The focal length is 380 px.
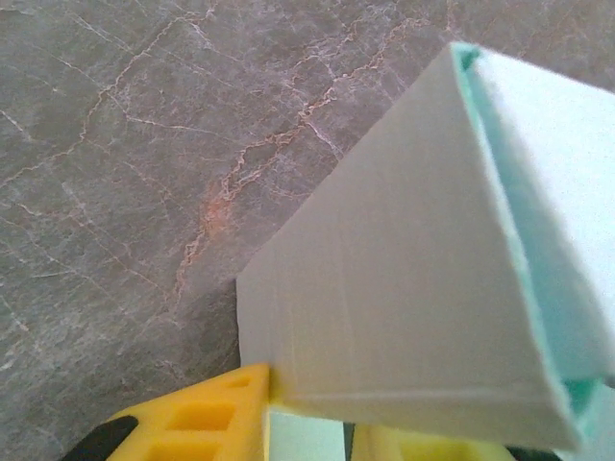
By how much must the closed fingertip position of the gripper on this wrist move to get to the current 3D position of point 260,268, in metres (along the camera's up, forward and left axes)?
(0.025, 0.009, 0.013)

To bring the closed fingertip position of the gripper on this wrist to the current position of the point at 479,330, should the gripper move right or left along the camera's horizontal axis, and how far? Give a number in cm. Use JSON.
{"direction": "right", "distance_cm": 1.8}

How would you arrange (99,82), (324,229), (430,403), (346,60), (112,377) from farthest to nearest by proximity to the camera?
1. (346,60)
2. (99,82)
3. (112,377)
4. (324,229)
5. (430,403)

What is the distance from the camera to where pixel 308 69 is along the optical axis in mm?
177

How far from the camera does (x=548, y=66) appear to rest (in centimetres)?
28.7

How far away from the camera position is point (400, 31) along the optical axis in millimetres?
219

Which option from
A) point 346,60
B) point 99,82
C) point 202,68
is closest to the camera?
point 99,82

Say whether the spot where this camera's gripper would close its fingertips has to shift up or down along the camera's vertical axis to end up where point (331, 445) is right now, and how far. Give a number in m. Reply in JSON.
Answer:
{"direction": "down", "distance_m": 0.033}

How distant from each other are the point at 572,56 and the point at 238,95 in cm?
31.1

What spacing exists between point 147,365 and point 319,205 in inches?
2.89

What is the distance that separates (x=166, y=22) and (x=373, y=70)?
0.335ft

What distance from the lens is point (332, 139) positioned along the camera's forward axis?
168 millimetres

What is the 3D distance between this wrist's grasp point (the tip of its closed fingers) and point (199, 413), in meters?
0.030

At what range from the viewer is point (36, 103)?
4.71 inches

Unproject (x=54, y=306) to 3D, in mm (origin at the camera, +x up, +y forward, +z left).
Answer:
(-21, 104, 69)

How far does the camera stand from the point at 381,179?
57 millimetres

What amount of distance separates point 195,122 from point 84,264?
64 millimetres

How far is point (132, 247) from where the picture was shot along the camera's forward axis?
0.385 ft

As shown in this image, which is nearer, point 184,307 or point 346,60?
point 184,307

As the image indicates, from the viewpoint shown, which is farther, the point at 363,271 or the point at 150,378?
the point at 150,378

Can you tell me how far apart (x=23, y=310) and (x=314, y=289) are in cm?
8.2

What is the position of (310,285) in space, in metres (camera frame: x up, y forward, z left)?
(-0.011, 0.075, -0.002)

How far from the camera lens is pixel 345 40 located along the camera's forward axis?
0.195 meters

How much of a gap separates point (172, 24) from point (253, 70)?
1.43 inches

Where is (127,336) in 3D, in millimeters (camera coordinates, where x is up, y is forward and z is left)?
(-30, 109, 51)

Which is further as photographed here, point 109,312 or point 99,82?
point 99,82

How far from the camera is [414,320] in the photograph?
0.049 metres
